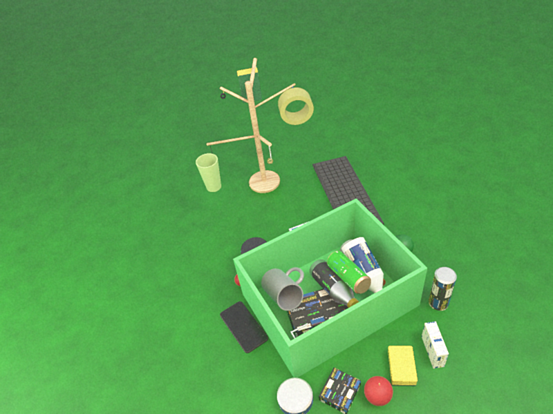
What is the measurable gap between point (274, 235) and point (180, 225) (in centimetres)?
33.4

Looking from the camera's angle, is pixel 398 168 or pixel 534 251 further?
pixel 398 168

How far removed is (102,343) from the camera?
130.2 centimetres

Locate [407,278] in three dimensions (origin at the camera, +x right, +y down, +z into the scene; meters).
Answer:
(0.322, 0.176, 1.146)

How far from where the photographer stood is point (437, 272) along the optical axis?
1.191 m

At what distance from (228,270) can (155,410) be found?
44.2 cm

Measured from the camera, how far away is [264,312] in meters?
1.156

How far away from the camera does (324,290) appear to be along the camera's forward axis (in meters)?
1.256

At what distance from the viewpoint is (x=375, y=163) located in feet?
5.609

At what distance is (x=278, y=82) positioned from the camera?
85.64 inches

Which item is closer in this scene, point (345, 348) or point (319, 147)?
point (345, 348)

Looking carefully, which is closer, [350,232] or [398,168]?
[350,232]

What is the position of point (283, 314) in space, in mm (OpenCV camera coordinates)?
(18, 302, 1302)

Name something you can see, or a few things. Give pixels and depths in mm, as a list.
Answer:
- bottle (365,261): 1256 mm
- phone (244,327): 1282 mm
- can (295,396): 1107 mm

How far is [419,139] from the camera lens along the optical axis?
1.777 meters

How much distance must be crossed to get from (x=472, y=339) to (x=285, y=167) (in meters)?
0.873

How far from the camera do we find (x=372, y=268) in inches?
49.22

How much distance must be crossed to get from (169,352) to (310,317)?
1.303 feet
